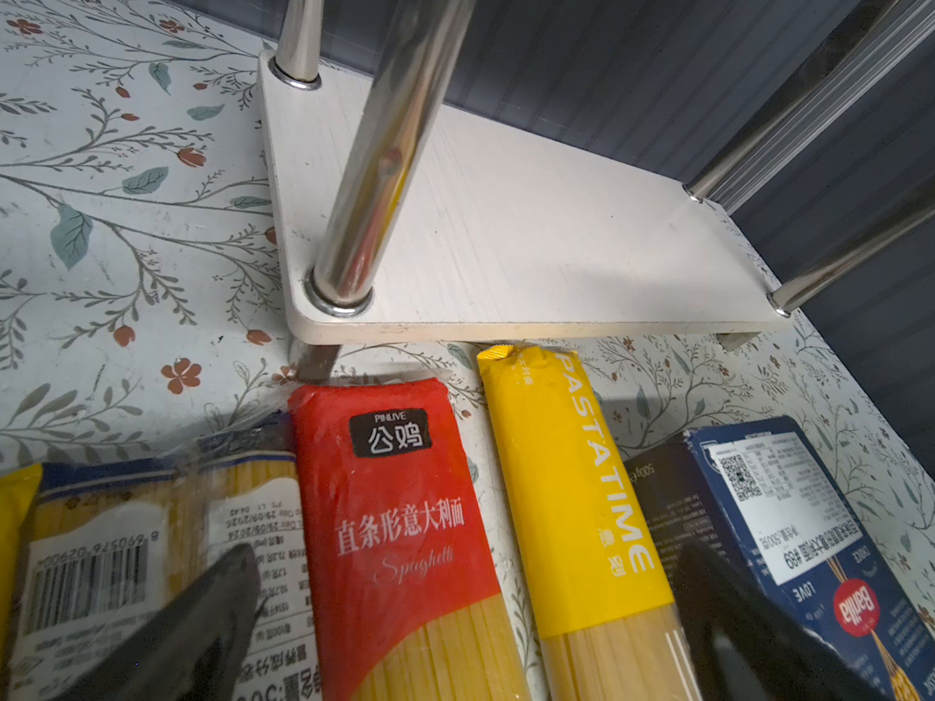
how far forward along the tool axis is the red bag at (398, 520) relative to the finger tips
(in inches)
around 2.6 in

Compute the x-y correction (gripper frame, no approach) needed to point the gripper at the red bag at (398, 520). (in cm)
left 2.8 cm, down 6.4 cm

